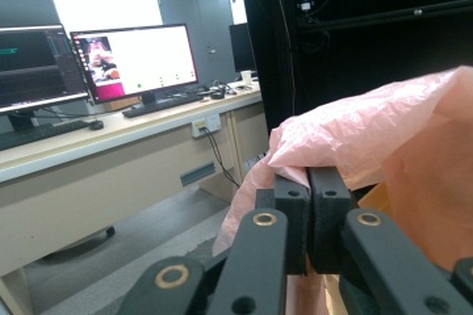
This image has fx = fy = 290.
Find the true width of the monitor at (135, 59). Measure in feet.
1.1 feet
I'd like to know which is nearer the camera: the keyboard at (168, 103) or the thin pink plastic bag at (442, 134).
That would be the thin pink plastic bag.
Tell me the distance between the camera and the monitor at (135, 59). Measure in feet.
Close to 5.1 feet.
